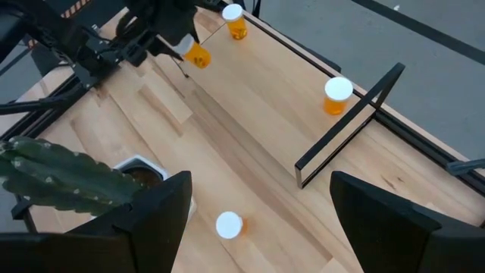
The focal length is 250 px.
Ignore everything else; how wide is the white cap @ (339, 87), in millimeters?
approximately 45 millimeters
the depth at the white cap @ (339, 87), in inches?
approximately 16.1 inches
